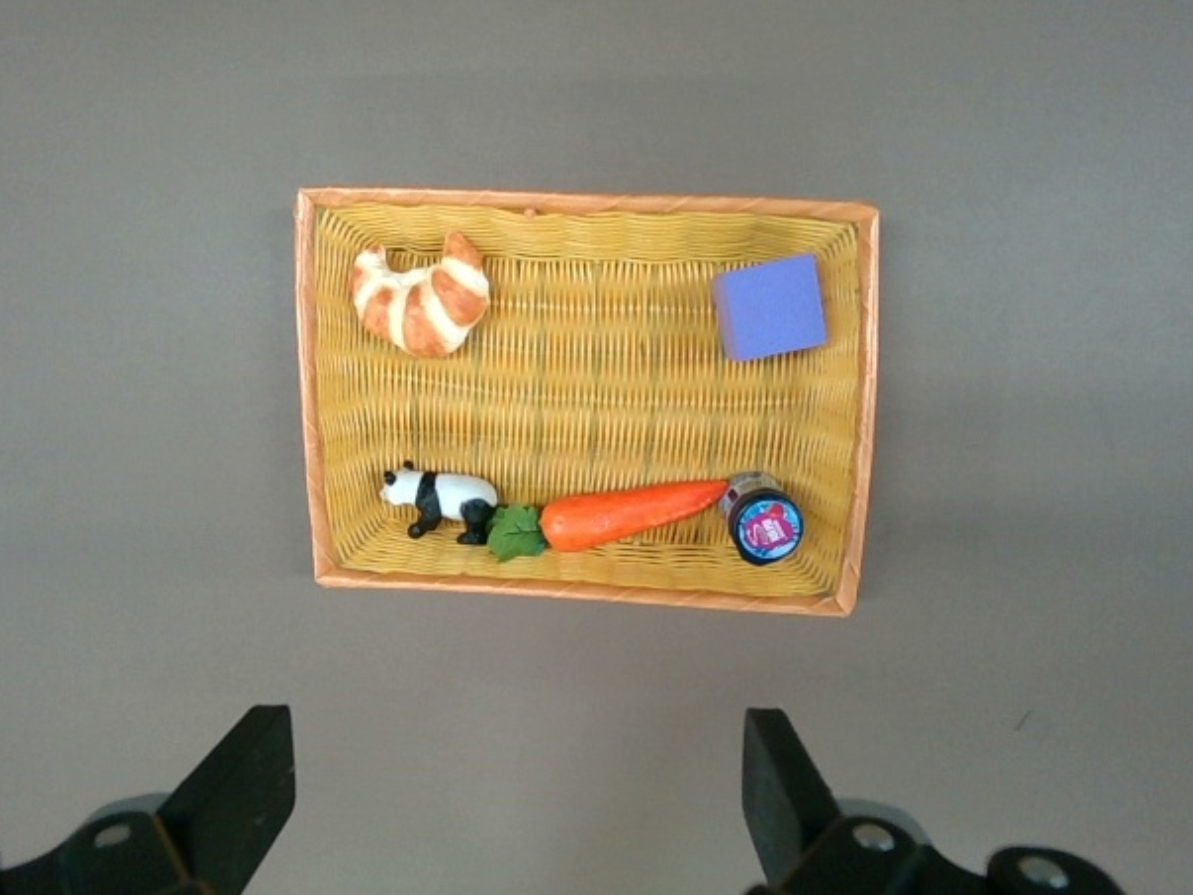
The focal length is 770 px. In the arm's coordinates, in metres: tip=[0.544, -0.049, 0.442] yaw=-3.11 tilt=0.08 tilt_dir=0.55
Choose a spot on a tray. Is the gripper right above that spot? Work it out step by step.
Tray: at (580, 202)
Going straight down, the gripper lands at: (593, 471)
Offset right in the picture: about -0.003 m
Offset up in the picture: about 0.190 m
Picture right, in the arm's axes = (cos(yaw), sin(yaw)) = (cos(-3.11), sin(-3.11)) = (-1.000, -0.032)
Picture up, in the arm's axes = (-sin(yaw), cos(yaw)) = (0.032, -1.000)
Move = offset right * picture right + offset up * picture up = -0.003 * (-1.000, -0.032) + 0.190 * (0.032, -1.000) = (0.009, -0.190) m
Target = tip + move = (0.544, -0.049) + (0.009, -0.190) = (0.553, -0.239) m
Distance to move = sqrt(0.009^2 + (-0.190)^2) = 0.190 m
Lined up (within 0.02 m)? 0.190 >= 0.02, so no
